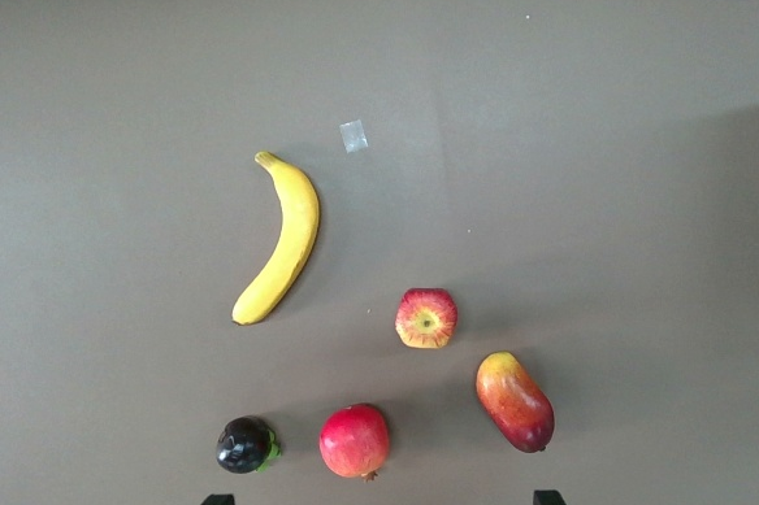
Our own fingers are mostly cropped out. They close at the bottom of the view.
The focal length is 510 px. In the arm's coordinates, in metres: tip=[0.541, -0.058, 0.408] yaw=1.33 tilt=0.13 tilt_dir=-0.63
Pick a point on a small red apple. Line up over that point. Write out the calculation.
Small red apple: at (425, 320)
Going straight down, the gripper lands at: (426, 302)
Gap right in the picture ≈ -0.001 m
Gap up in the picture ≈ -0.018 m
Picture right, in the arm's axes = (cos(yaw), sin(yaw)) = (cos(1.33), sin(1.33)) = (0.238, 0.971)
Picture up, in the arm's axes = (-sin(yaw), cos(yaw)) = (-0.971, 0.238)
Move = gap right · picture right + gap up · picture up = -0.001 · (0.238, 0.971) + (-0.018) · (-0.971, 0.238) = (0.017, -0.005) m
Goal = tip + move = (0.541, -0.058) + (0.017, -0.005) = (0.558, -0.063) m
Distance to move = √(0.017² + (-0.005)²) = 0.018 m
Already lined up (within 0.02 m)? 0.018 < 0.02, so yes
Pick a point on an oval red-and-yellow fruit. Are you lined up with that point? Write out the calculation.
Oval red-and-yellow fruit: at (512, 399)
Going straight down, the gripper lands at: (426, 302)
Gap right in the picture ≈ 0.091 m
Gap up in the picture ≈ -0.107 m
Picture right, in the arm's axes = (cos(yaw), sin(yaw)) = (cos(1.33), sin(1.33)) = (0.238, 0.971)
Picture up, in the arm's axes = (-sin(yaw), cos(yaw)) = (-0.971, 0.238)
Move = gap right · picture right + gap up · picture up = 0.091 · (0.238, 0.971) + (-0.107) · (-0.971, 0.238) = (0.126, 0.063) m
Goal = tip + move = (0.541, -0.058) + (0.126, 0.063) = (0.667, 0.005) m
Distance to move = √(0.126² + 0.063²) = 0.141 m
Lined up (within 0.02 m)? 0.141 ≥ 0.02, so no
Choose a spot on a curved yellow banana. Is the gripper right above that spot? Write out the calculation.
Curved yellow banana: at (264, 294)
Going straight down, the gripper lands at: (426, 302)
Gap right in the picture ≈ -0.175 m
Gap up in the picture ≈ 0.008 m
Picture right, in the arm's axes = (cos(yaw), sin(yaw)) = (cos(1.33), sin(1.33)) = (0.238, 0.971)
Picture up, in the arm's axes = (-sin(yaw), cos(yaw)) = (-0.971, 0.238)
Move = gap right · picture right + gap up · picture up = -0.175 · (0.238, 0.971) + 0.008 · (-0.971, 0.238) = (-0.049, -0.168) m
Goal = tip + move = (0.541, -0.058) + (-0.049, -0.168) = (0.492, -0.226) m
Distance to move = √((-0.049)² + (-0.168)²) = 0.175 m
Lined up (within 0.02 m)? 0.175 ≥ 0.02, so no
